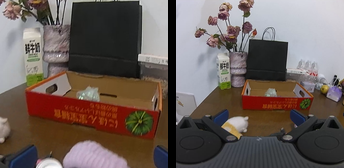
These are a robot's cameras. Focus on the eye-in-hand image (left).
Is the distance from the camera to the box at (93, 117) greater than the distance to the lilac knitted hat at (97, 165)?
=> Yes
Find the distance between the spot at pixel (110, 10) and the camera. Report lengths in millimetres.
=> 569 millimetres
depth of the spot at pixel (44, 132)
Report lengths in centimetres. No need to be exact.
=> 39 centimetres
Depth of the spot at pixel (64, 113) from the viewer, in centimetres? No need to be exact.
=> 41 centimetres
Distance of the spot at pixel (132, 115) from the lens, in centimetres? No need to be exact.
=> 35 centimetres
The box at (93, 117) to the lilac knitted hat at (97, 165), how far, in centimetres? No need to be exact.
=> 17 centimetres
